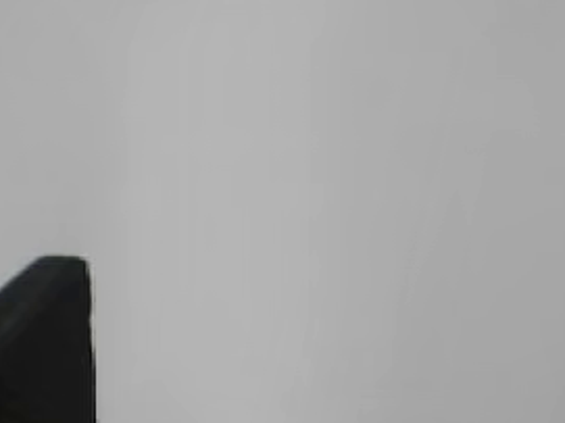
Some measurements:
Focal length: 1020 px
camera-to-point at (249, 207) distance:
419 millimeters
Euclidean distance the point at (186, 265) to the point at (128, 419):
63 millimeters
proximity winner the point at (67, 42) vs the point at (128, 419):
the point at (128, 419)
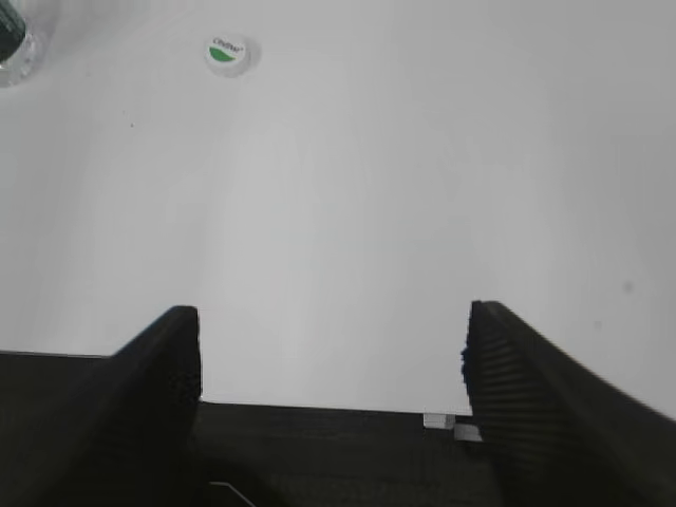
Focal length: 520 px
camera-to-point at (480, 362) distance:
111 millimeters
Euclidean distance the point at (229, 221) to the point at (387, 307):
125 millimeters
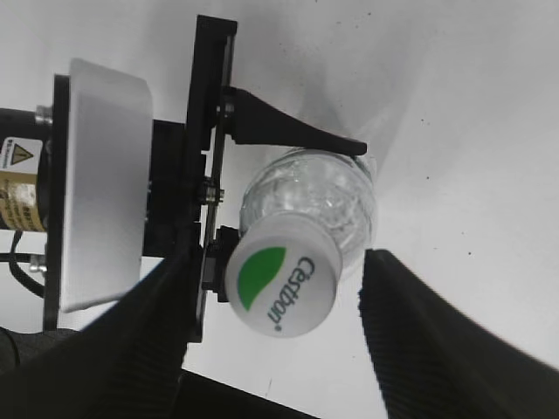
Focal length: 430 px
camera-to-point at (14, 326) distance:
385 millimeters
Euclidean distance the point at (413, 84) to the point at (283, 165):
119 millimeters
